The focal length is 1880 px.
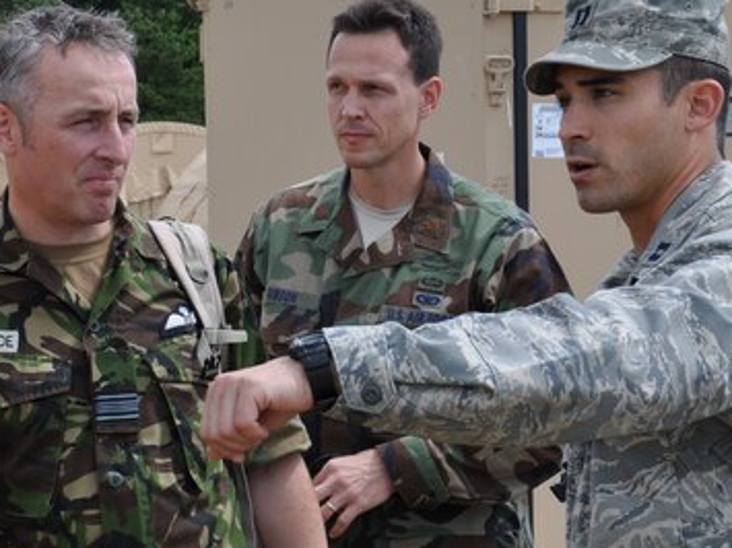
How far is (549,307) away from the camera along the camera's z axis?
7.01ft

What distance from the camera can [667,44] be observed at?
248 cm

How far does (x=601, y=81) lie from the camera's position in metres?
2.50

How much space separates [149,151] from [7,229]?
16.2 meters

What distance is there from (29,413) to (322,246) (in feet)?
3.35

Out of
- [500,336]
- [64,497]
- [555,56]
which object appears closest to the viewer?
[500,336]

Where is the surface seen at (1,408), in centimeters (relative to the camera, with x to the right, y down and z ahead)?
(-62, 23, 320)

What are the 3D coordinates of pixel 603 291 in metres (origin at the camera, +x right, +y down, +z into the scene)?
(0.29, 0.02, 2.30)

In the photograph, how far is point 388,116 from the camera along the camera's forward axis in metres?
3.98

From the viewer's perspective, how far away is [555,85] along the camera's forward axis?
102 inches

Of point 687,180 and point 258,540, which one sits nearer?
point 687,180

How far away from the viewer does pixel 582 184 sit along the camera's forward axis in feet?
8.37

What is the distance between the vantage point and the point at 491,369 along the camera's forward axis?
202cm

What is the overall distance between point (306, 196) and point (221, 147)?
3525 mm

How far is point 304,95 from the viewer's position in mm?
6983

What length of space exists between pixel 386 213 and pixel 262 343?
0.50 meters

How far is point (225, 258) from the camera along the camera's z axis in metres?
3.60

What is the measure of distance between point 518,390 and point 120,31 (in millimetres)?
1619

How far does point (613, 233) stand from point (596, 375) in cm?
434

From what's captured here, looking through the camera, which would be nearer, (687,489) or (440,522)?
(687,489)

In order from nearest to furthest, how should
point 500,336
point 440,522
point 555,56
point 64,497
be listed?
point 500,336 < point 555,56 < point 64,497 < point 440,522

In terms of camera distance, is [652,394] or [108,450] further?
[108,450]

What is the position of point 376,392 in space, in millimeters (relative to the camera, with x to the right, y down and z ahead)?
(11, 127, 2005)
